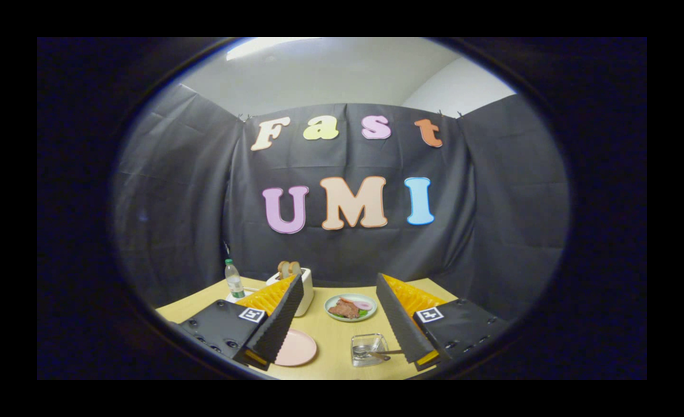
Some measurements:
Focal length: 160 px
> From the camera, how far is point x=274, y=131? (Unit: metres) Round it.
0.92
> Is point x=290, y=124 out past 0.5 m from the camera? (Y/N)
Y.
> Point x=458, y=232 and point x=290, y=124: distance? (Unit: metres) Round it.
1.42
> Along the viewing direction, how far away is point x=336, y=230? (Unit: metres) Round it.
0.85
